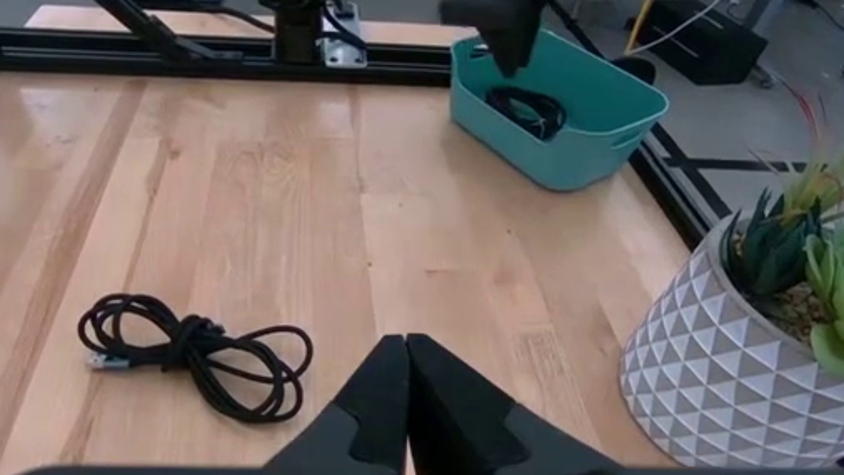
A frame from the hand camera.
(1) Measure the width of the teal bin from the image. (in cm) Reply in plain English.
Solution: Around 20.6 centimetres across.
